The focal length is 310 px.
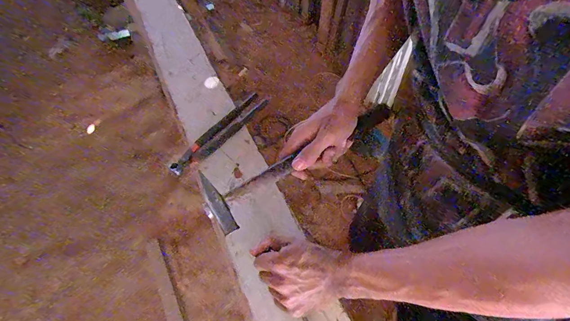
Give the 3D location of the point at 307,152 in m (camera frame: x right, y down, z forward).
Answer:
(0.031, -0.011, 0.416)

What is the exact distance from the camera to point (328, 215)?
402 millimetres

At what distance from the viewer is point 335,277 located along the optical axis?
1.238 ft

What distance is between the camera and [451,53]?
0.810 feet

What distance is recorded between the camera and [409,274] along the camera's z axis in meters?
0.31

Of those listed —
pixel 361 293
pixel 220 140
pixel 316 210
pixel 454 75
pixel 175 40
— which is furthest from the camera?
pixel 175 40

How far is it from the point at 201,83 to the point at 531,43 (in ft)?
2.01

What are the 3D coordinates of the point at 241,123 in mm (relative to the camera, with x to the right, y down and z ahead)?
(-83, -70, 592)

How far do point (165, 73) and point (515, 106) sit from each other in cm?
59.3

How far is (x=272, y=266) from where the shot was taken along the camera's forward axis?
37.8cm

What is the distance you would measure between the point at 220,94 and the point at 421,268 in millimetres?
562

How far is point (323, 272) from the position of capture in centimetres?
37.8

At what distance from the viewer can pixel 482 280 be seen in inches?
10.04

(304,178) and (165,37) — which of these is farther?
(165,37)

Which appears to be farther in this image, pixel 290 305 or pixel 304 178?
pixel 304 178

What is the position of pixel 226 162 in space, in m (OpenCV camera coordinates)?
(-0.106, 0.004, 0.560)

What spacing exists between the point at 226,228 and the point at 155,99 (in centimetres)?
35.9

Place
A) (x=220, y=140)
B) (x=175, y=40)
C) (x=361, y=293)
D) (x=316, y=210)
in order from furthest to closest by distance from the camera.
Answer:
(x=175, y=40) → (x=220, y=140) → (x=316, y=210) → (x=361, y=293)

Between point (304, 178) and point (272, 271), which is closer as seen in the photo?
point (272, 271)

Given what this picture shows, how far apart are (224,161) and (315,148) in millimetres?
212

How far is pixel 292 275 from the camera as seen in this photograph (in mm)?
372

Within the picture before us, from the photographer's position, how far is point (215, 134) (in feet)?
1.93

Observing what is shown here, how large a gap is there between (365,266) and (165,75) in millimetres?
525
